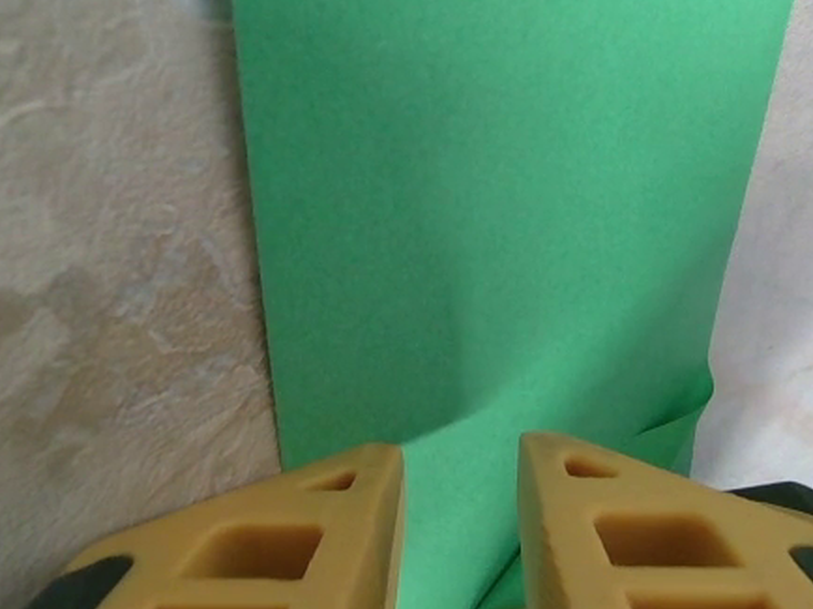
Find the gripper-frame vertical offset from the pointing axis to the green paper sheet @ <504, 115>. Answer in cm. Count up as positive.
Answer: 4.4
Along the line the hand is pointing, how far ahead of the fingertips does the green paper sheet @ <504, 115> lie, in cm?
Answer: 0.9
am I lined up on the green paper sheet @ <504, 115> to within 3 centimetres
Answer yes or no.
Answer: no
